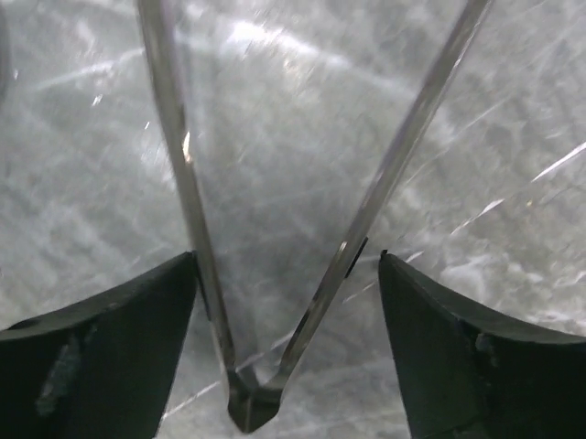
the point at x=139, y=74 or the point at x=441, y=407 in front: The point at x=441, y=407.
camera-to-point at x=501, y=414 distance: 2.5 in.
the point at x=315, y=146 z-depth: 5.6 in.
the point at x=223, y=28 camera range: 5.1 in.
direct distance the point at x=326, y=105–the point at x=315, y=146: 0.6 in.
